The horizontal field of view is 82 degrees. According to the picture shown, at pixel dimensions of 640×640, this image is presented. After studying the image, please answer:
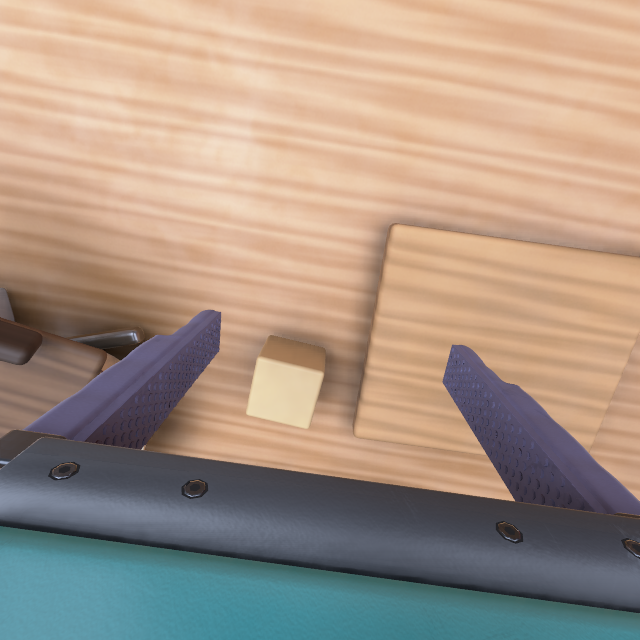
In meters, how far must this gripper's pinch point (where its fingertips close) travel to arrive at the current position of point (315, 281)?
0.097

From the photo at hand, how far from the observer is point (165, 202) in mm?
279

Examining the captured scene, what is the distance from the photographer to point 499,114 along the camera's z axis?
0.829ft

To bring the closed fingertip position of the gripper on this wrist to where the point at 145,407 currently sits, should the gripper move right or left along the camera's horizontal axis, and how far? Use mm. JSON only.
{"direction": "left", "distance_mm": 66}

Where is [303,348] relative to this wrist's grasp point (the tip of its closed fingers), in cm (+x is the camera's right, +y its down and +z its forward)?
(-2.1, 0.7, 8.7)

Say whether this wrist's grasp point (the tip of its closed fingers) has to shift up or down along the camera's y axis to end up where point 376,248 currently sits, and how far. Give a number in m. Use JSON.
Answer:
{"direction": "up", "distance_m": 0.071}

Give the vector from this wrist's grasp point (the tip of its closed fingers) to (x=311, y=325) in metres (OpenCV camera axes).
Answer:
(-0.015, -0.011, 0.096)

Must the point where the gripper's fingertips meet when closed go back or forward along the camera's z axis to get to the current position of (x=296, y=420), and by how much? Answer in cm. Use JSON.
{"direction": "forward", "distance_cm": 6.6}

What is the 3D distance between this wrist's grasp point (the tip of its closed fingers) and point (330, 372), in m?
0.112

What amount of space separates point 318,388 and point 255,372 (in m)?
0.047

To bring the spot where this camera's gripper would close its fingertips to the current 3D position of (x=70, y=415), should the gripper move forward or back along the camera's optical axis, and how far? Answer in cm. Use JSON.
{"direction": "back", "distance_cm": 10.9}

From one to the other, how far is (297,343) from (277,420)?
6.3 centimetres

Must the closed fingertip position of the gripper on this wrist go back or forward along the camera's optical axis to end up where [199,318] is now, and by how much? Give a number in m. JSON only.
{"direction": "back", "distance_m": 0.022}

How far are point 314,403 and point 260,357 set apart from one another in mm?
52

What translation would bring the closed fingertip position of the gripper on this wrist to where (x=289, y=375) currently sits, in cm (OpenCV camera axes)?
(-3.0, 2.4, 5.5)

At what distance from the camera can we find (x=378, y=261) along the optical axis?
0.286 metres

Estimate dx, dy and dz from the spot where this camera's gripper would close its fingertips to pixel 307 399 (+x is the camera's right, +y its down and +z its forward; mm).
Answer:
(-17, 43, 60)

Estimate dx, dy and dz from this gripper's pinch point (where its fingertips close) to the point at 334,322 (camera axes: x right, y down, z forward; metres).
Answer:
(0.004, -0.013, 0.095)

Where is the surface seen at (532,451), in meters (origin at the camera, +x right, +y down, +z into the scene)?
(0.070, 0.043, 0.120)

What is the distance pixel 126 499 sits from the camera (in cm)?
6.3
